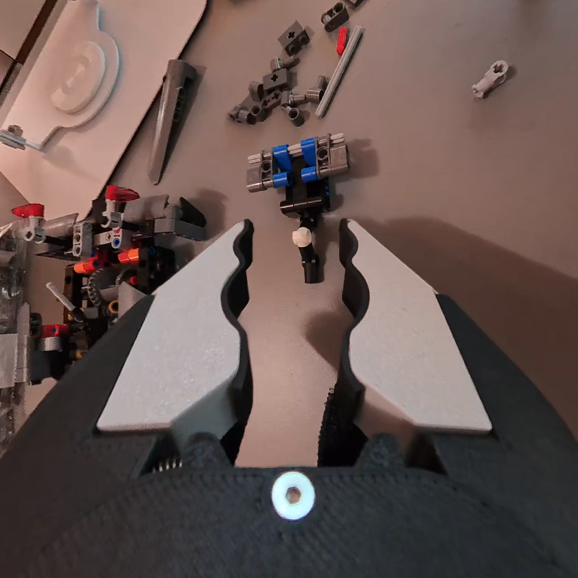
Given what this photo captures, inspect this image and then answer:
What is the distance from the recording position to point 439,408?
0.067 m

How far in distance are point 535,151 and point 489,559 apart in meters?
0.166

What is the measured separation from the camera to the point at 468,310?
0.513 feet

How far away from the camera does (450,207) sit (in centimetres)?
16.2

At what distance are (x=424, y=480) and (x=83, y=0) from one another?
0.416m

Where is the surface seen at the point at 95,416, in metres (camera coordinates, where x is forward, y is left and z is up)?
(0.067, 0.036, -0.023)

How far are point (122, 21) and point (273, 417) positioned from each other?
32.7 centimetres

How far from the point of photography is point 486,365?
0.074 meters

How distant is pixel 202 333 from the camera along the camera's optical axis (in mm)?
83

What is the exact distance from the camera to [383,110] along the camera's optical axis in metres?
0.177

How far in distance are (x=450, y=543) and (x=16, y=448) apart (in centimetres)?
7.0

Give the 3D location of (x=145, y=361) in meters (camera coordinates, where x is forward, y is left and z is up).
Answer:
(0.077, 0.031, -0.015)

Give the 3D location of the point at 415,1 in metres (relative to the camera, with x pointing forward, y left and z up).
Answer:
(0.173, -0.070, 0.160)

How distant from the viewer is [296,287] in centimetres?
19.2

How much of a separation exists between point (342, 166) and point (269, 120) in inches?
2.99

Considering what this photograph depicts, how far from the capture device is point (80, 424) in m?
0.066

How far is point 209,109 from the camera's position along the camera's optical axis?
0.226 m

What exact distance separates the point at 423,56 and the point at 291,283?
141 mm
